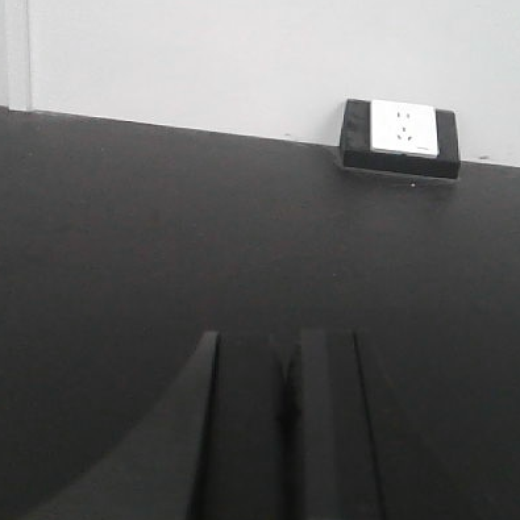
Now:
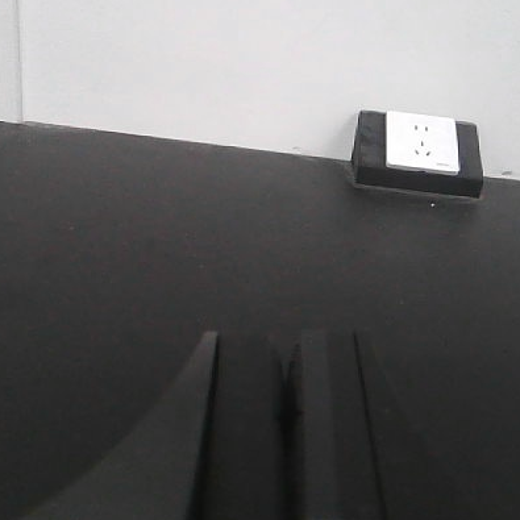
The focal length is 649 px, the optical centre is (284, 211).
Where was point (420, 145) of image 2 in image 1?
[402, 131]
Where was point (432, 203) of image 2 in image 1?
[412, 184]
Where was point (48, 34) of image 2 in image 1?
[55, 28]
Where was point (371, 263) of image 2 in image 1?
[355, 235]
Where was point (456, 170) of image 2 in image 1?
[435, 153]
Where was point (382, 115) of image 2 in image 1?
[367, 103]
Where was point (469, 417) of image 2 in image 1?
[436, 357]
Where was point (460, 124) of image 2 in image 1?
[439, 112]
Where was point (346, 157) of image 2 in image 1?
[334, 142]
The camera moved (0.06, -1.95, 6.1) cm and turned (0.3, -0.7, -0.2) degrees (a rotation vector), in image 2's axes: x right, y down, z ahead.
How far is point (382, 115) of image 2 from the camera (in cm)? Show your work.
In image 1: (367, 103)
Lens distortion: small
Corrected for the turn = (367, 103) rotated by (-0.3, 0.7, 0.2) degrees = (375, 107)
Shift in y = 107 - 115 = -8 px, too small to triangulate
Depth by eye ~ 80.0 cm
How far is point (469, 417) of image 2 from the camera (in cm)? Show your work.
In image 1: (436, 357)
Lens distortion: small
Corrected for the turn = (436, 357) rotated by (-0.3, 0.7, 0.2) degrees = (444, 362)
Shift in y = 362 - 417 = -55 px
Pixels from centre = 362 - 211 = 151 px
Depth = (focal length * move down - pixels from centre * move ahead) / shift = (649 * (-1.95) - 151 * 6.1) / (-55) = (-1265.55 - 921.1) / (-55) = -2186.65 / (-55) = 39.8 cm
